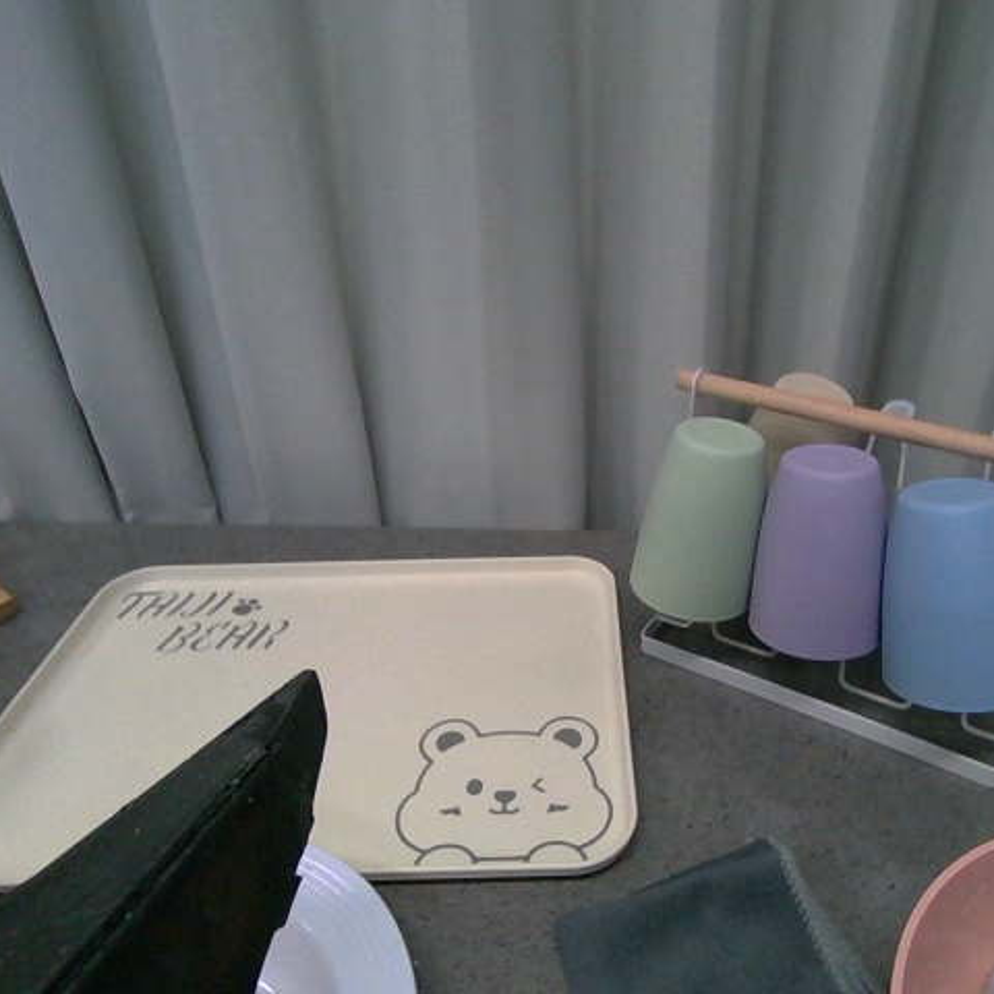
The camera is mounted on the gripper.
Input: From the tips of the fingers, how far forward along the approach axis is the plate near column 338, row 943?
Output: 0.138 m
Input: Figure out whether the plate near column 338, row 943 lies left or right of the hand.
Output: left
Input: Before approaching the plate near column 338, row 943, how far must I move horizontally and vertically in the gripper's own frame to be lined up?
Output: left by 0.114 m and down by 0.275 m
